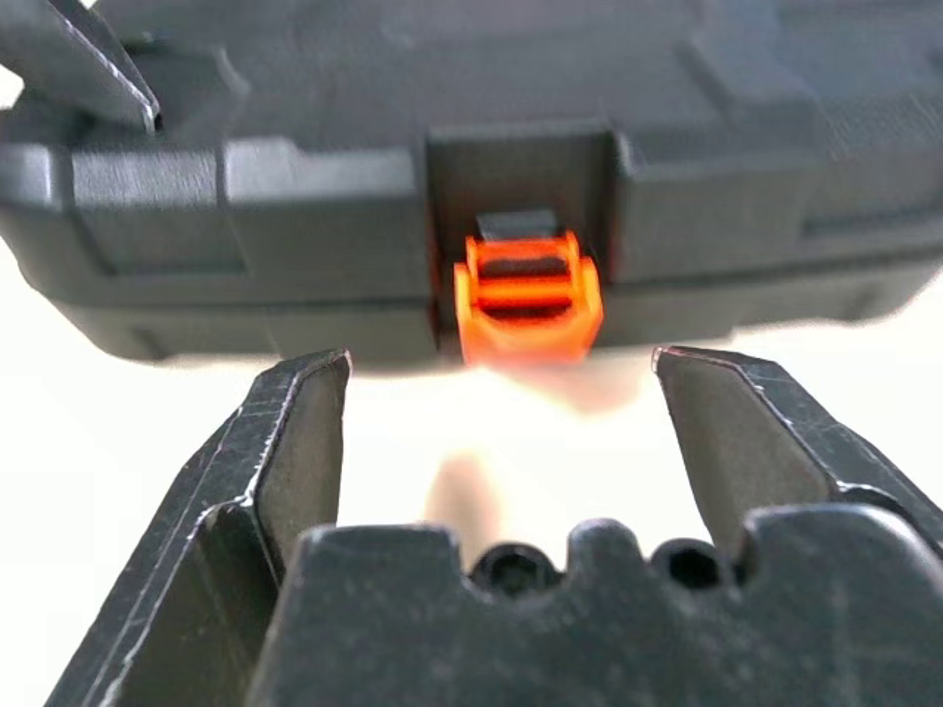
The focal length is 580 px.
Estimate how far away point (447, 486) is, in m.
0.131
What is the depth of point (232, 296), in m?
0.132
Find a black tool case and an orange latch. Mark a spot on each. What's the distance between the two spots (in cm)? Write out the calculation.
Black tool case: pixel (738, 153), depth ~ 11.6 cm
Orange latch: pixel (519, 315), depth ~ 12.6 cm
Difference in the image plane ~ 5.4 cm
Depth difference = 12.6 - 11.6 = 1.0 cm
Distance = sqrt(difference in the image plane**2 + depth difference**2) = sqrt(5.4**2 + 1.0**2) = 5.5 cm
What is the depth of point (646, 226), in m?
0.123
